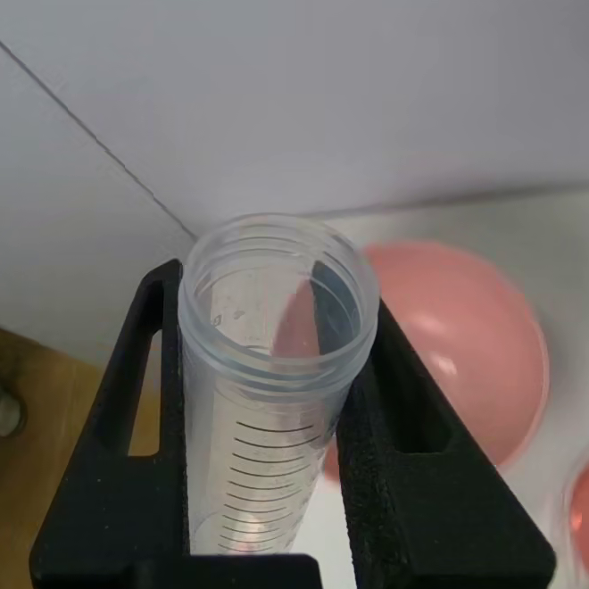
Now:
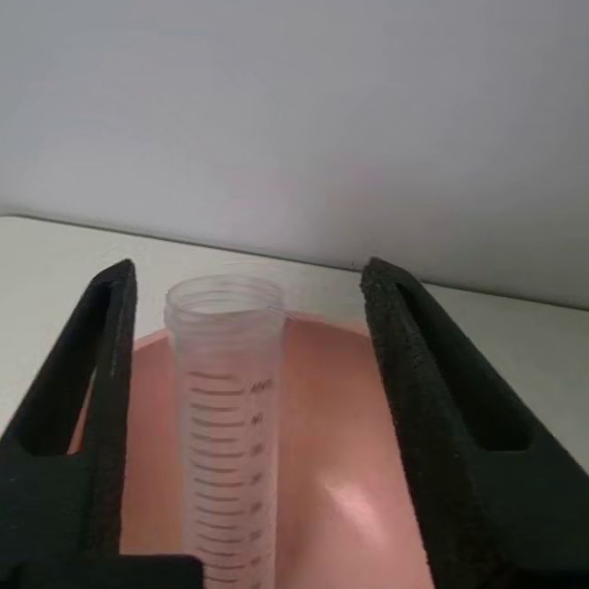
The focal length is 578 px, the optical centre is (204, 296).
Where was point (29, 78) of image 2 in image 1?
[225, 164]
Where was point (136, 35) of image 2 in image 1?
[271, 135]
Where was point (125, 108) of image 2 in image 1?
[274, 163]
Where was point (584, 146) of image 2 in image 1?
[519, 114]
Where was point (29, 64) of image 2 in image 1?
[224, 159]
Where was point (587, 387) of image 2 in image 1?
out of view
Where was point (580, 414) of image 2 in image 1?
out of view
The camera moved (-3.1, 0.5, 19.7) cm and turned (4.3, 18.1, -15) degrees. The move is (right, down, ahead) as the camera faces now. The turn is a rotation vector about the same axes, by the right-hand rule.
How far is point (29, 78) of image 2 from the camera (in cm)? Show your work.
Same point in image 1: (225, 164)
Lens distortion: small
Corrected for the turn = (225, 164) rotated by (-4.3, -18.1, 15) degrees = (70, 191)
Parallax in y = 191 - 78 = 113 px
Pixels from centre = 191 - 296 = -105 px
Depth = (focal length × move down - pixels from centre × move ahead) / parallax = (578 × 0.5 - (-105) × 19.7) / 113 = (289 - (-2068.5)) / 113 = 2357.5 / 113 = 20.9 cm
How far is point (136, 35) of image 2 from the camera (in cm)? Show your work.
Same point in image 1: (271, 135)
Lens distortion: small
Corrected for the turn = (271, 135) rotated by (-4.3, -18.1, 15) degrees = (123, 179)
Parallax in y = 179 - 35 = 144 px
Pixels from centre = 179 - 296 = -117 px
Depth = (focal length × move down - pixels from centre × move ahead) / parallax = (578 × 0.5 - (-117) × 19.7) / 144 = (289 - (-2304.9)) / 144 = 2593.9 / 144 = 18.0 cm
